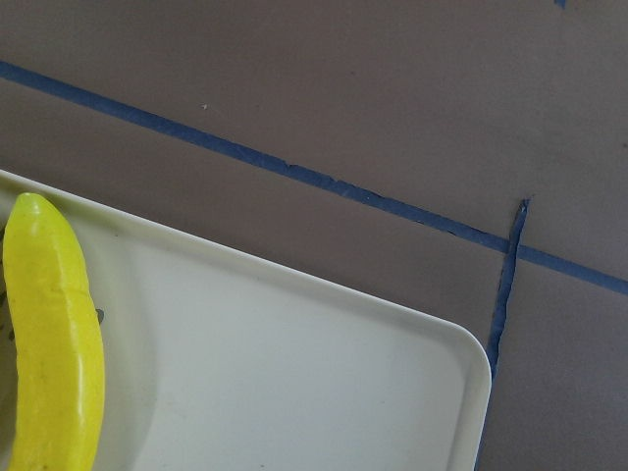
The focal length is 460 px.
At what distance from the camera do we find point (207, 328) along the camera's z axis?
0.267 meters

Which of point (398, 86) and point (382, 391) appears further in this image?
point (398, 86)

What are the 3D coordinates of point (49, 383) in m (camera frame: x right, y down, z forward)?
(-0.127, 0.069, 0.217)

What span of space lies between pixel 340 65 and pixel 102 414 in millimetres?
258

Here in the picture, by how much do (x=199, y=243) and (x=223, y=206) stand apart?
2.8 cm

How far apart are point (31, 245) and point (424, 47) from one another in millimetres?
282

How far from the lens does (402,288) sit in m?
0.298

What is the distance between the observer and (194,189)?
0.920 ft

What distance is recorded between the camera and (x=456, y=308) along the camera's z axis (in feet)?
0.996

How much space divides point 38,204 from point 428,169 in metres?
0.237

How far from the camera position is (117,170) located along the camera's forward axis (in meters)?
0.273

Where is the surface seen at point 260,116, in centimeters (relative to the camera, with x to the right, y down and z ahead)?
(-3.5, -7.9, 29.7)

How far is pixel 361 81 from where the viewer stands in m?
0.315

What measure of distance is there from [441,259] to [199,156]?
17.1 cm

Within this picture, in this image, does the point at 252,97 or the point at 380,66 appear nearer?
the point at 252,97

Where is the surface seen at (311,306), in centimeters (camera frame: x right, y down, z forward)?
(-0.2, 4.2, 28.2)

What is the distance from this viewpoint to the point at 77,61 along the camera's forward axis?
0.912ft

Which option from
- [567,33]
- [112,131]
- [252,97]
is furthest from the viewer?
[567,33]

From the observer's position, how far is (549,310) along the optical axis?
0.318 m

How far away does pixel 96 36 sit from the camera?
283 millimetres

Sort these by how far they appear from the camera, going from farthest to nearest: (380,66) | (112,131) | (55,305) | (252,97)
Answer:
(380,66) → (252,97) → (112,131) → (55,305)

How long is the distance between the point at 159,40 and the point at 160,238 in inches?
5.06

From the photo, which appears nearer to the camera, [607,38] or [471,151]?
[471,151]
